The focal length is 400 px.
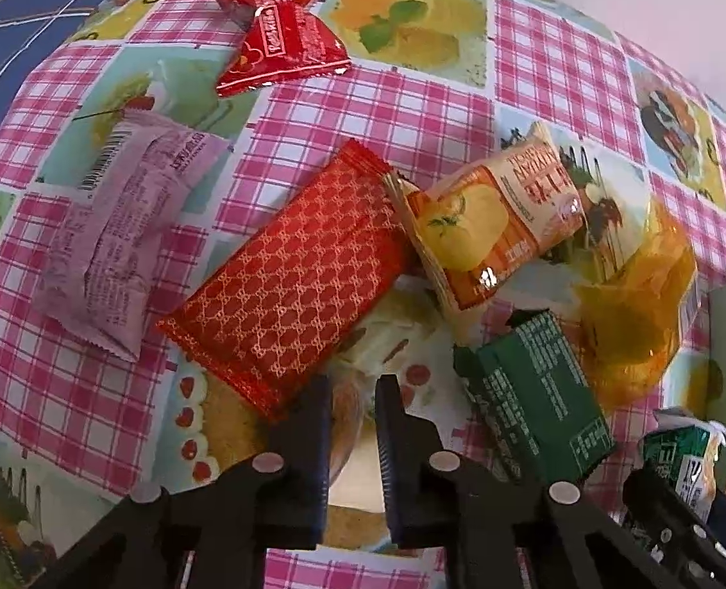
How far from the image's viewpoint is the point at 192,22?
0.204 metres

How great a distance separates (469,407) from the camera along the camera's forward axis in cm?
15.5

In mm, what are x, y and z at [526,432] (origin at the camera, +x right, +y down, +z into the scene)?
(61, 51, 131)

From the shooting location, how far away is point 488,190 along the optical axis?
0.467 feet

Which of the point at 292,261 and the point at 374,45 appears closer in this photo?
the point at 292,261

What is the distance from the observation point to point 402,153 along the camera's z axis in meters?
0.187

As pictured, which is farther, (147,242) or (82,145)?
(82,145)

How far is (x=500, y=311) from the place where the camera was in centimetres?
16.9

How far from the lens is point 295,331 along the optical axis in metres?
0.144

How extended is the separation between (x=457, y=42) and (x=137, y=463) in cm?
29.4

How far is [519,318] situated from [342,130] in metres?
0.124

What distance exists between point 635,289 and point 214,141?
18.8cm

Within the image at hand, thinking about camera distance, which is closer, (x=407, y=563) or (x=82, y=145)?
(x=407, y=563)

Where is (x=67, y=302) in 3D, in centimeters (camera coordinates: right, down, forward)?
(-11.3, 0.4, 12.0)

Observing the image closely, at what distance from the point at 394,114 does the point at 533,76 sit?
0.370 ft

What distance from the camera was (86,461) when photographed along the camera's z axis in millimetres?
126

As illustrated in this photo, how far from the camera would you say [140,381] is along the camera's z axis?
5.53 inches

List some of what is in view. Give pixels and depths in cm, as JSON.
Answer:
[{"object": "red patterned packet", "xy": [287, 276], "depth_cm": 14.9}]
